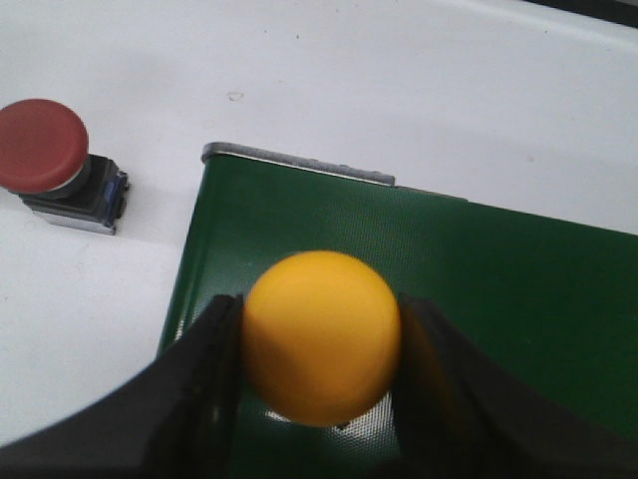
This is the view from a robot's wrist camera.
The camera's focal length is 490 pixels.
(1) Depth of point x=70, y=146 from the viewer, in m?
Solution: Point x=70, y=146 appears at a camera distance of 0.19 m.
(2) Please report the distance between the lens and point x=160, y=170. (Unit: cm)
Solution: The z-distance from the camera to point x=160, y=170 is 27 cm.
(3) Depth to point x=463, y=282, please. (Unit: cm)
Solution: Measured from the camera, point x=463, y=282 is 20 cm away.
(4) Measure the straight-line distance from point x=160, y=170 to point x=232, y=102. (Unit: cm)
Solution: The 3D distance between point x=160, y=170 and point x=232, y=102 comes to 6 cm.
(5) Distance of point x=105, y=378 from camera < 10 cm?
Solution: no
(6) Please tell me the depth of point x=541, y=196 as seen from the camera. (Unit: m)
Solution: Looking through the camera, point x=541, y=196 is about 0.29 m away.
